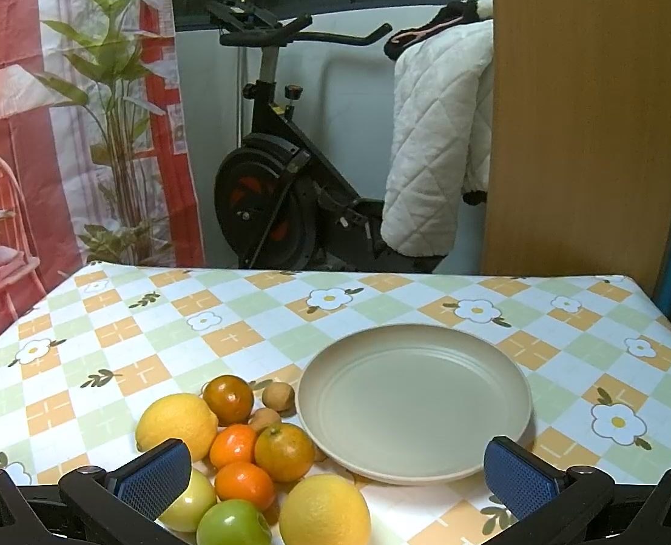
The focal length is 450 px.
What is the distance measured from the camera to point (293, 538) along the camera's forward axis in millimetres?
227

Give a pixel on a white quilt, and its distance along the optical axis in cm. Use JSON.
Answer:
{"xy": [436, 153], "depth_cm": 85.0}

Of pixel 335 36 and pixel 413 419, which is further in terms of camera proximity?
pixel 335 36

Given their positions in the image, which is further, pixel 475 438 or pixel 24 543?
pixel 475 438

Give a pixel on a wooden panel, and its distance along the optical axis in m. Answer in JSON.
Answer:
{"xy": [589, 93], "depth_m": 0.541}

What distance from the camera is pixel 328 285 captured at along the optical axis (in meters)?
0.590

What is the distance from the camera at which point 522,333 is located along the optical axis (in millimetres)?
462

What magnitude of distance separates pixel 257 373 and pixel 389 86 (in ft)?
3.894

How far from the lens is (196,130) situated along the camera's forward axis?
157.3 centimetres

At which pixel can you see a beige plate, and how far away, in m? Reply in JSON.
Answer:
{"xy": [415, 404], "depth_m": 0.370}

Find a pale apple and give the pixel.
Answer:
[192,501]

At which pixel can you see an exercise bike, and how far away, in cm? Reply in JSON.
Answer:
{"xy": [272, 196], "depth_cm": 140.0}

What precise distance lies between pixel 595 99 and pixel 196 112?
1.382 m

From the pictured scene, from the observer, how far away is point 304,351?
45.8cm

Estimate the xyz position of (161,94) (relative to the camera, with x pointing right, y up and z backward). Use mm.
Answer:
(-463, 493, -1094)

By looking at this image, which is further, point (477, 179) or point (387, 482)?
point (477, 179)

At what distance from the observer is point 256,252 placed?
154.4 centimetres

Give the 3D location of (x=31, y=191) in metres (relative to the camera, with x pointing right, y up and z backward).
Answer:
(-0.704, 0.214, -0.878)

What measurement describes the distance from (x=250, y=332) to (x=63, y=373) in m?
0.226

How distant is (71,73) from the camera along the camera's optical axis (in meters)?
0.876

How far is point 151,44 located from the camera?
40.24 inches

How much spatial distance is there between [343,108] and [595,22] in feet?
3.530

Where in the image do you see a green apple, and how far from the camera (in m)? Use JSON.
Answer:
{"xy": [233, 529], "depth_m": 0.230}
